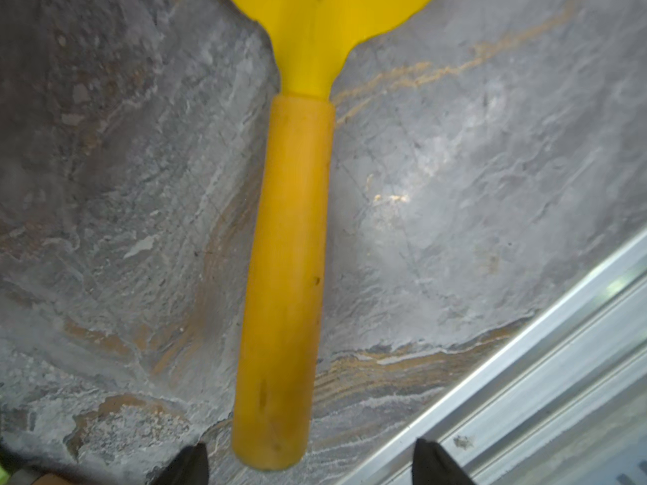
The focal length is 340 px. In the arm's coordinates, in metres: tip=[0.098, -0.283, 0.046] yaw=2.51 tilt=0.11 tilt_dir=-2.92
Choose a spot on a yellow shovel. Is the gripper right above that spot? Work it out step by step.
Yellow shovel: pixel (323, 4)
Spot straight below the gripper: (309, 448)
Error right in the image ≈ 0.006 m
Error up in the image ≈ 0.106 m
Image right, in the arm's axes = (cos(yaw), sin(yaw)) = (cos(2.51), sin(2.51)) = (-0.807, 0.590)
Image up, in the arm's axes = (-sin(yaw), cos(yaw)) = (-0.590, -0.807)
Move = error right × image right + error up × image up = 0.006 × (-0.807, 0.590) + 0.106 × (-0.590, -0.807) = (-0.067, -0.082) m
New position = tip + move = (0.098, -0.283) + (-0.067, -0.082) = (0.031, -0.365) m
Length of the move = √((-0.067)² + (-0.082)²) = 0.106 m
Lined up (within 0.02 m)? 0.106 ≥ 0.02, so no
